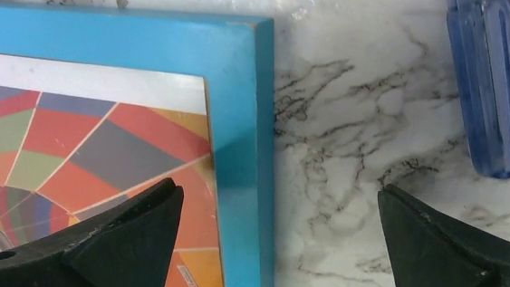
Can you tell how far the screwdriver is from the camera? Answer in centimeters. 10.7
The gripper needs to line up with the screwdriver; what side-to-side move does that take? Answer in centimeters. right 6.4
